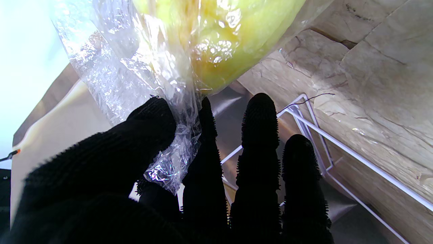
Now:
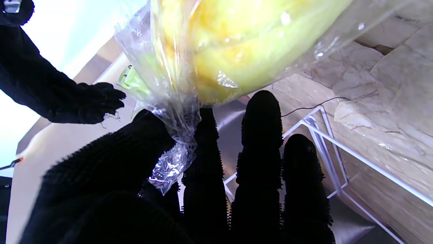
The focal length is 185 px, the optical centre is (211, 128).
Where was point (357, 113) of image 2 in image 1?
[333, 101]
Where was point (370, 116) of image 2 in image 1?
[344, 104]
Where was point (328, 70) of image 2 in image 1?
[306, 61]
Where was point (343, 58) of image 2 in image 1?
[317, 50]
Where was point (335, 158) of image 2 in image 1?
[320, 142]
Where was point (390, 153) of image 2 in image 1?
[362, 136]
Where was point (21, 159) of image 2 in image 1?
[18, 151]
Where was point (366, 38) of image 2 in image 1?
[334, 33]
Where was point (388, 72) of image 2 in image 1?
[354, 64]
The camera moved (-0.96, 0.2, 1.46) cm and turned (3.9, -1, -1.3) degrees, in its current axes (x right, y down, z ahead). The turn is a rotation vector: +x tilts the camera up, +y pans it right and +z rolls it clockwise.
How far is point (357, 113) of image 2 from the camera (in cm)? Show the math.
Match in image 1: (333, 101)
Lens distortion: small
With the camera's turn undone = (333, 101) rotated by (-3.9, 1, 1.3) degrees = (337, 116)
Shift in x = 337 − 357 = -20 px
Pixels from centre = 337 − 211 = 126 px
Depth = (focal length × move right − pixels from centre × move ahead) ÷ shift = (185 × (-0.96) − 126 × 1.46) ÷ (-20) = (-177.6 − 183.96) ÷ (-20) = -361.56 ÷ (-20) = 18.1 cm
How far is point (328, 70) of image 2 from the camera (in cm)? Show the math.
Match in image 1: (306, 61)
Lens distortion: small
With the camera's turn undone = (306, 61) rotated by (-3.9, 1, 1.3) degrees = (309, 77)
Shift in x = 309 − 328 = -19 px
Pixels from centre = 309 − 211 = 98 px
Depth = (focal length × move right − pixels from centre × move ahead) ÷ shift = (185 × (-0.96) − 98 × 1.46) ÷ (-19) = (-177.6 − 143.08) ÷ (-19) = -320.68 ÷ (-19) = 16.9 cm
